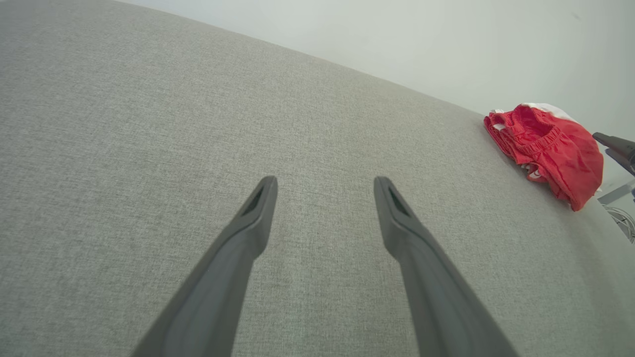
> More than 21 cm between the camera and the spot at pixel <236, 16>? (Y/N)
Y
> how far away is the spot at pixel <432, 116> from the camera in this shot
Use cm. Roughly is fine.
I'd estimate 39 cm.
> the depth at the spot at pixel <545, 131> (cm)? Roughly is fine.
36 cm.
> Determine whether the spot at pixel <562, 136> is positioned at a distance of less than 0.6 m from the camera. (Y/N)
Y
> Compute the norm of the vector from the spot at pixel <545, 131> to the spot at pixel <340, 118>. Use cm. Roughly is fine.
33 cm or so.
